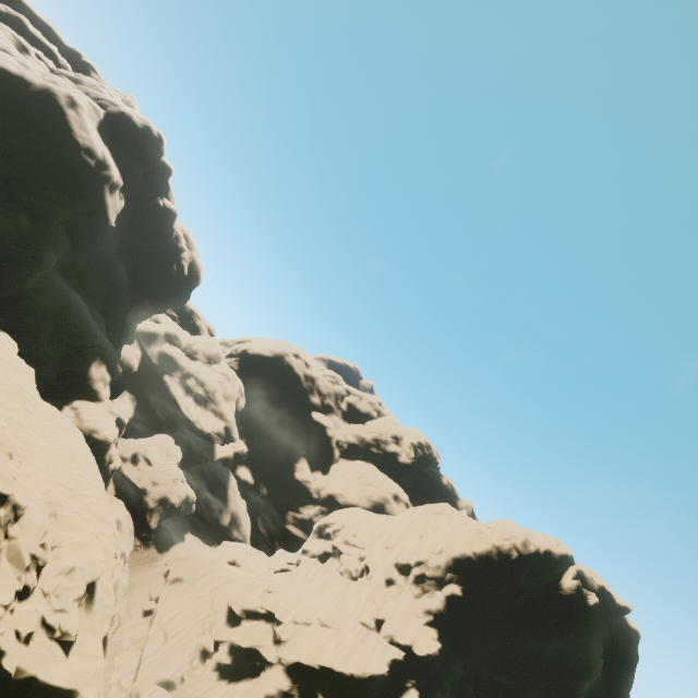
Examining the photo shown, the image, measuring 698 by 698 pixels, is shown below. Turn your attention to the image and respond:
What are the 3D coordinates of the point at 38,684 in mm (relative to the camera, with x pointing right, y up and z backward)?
(-14114, -15255, -15875)

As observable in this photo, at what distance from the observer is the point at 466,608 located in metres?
39.3

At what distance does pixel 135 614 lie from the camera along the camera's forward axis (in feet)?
126

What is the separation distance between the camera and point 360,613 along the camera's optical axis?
40500 mm

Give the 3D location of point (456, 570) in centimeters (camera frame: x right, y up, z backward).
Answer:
(1282, -2649, -4166)

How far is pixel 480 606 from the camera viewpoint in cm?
4012

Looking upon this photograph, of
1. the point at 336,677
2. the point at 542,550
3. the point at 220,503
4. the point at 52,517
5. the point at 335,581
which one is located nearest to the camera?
the point at 52,517

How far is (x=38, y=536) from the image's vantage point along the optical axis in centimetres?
1828

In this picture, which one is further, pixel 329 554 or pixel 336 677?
pixel 329 554

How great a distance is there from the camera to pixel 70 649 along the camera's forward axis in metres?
18.7

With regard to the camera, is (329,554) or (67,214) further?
(329,554)

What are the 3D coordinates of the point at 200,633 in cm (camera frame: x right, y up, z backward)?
(-1596, -3045, -3741)

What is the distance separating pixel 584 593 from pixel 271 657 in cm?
3516

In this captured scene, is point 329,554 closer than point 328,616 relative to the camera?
No

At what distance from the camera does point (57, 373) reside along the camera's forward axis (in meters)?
38.2

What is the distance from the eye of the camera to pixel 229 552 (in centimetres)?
5628

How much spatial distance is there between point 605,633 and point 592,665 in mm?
4697

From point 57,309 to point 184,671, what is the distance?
3953 cm

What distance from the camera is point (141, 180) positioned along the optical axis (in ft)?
169

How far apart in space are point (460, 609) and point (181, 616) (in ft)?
101

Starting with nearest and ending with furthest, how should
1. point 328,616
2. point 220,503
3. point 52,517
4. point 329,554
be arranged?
point 52,517, point 328,616, point 329,554, point 220,503

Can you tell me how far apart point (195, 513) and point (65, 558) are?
5810 cm

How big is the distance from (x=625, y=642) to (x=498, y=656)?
20.7m
